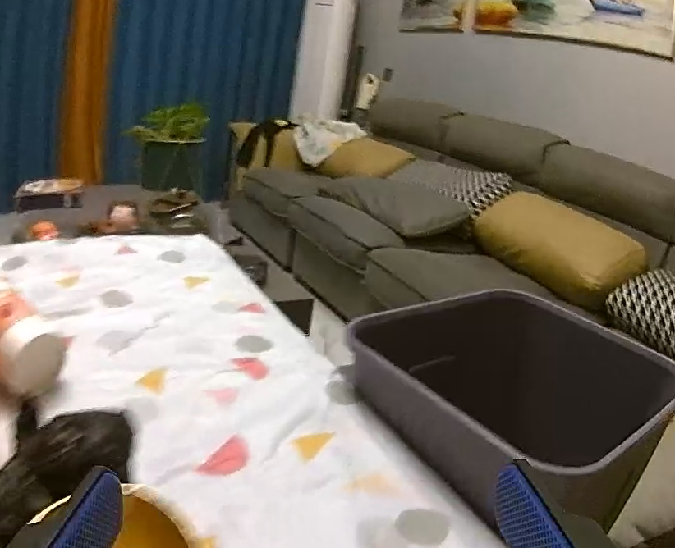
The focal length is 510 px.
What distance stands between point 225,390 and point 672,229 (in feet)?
5.64

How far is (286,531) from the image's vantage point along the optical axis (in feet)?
0.80

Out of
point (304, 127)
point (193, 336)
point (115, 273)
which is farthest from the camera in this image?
point (304, 127)

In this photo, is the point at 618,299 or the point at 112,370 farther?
the point at 618,299

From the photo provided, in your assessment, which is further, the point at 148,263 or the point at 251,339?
the point at 148,263

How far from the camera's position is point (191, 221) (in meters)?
1.02

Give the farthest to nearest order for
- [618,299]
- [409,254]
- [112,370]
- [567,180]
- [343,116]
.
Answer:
[343,116], [567,180], [409,254], [618,299], [112,370]

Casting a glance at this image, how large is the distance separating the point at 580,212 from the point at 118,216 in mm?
1669

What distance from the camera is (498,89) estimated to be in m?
2.39

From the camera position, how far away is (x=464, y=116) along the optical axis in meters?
2.46

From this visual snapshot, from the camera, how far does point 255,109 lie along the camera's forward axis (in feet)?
11.17

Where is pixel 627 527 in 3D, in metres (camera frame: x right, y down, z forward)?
(0.367, 0.297, 0.484)

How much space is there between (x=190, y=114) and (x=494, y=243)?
3.821 feet

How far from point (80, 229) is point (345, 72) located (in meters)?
2.50

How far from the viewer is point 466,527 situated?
0.27 m

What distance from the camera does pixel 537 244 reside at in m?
1.66

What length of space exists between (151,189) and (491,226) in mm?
1217

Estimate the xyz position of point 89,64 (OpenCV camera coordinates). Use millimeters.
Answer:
(-1522, -1379, 2696)

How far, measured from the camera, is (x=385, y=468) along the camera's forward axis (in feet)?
1.01

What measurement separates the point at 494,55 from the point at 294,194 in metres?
1.31

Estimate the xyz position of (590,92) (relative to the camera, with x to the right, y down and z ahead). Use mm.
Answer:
(1122, -839, 1931)

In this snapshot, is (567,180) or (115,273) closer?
(115,273)

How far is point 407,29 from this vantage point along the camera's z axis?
2.95 meters
